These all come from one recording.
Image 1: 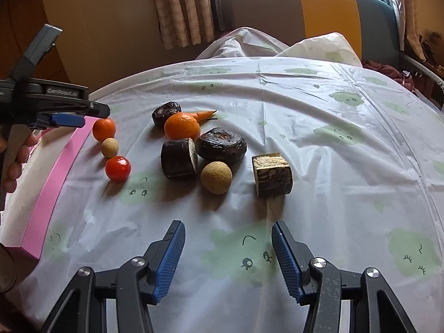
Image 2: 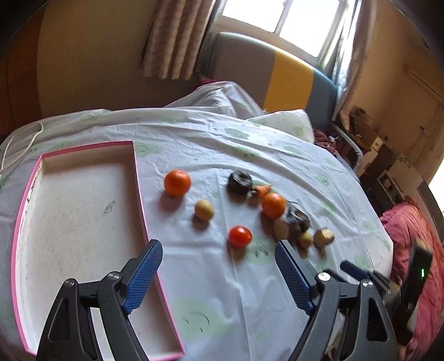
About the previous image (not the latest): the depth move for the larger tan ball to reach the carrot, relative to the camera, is farther
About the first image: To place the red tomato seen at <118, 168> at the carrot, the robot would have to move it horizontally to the right in the image.
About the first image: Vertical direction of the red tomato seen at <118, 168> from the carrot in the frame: down
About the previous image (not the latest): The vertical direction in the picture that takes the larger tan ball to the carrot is up.
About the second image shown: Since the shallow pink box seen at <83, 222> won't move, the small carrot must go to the left in the image to meet it.
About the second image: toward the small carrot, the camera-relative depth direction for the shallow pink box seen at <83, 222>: farther
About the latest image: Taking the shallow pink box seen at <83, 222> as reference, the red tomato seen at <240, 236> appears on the right side in the photo.
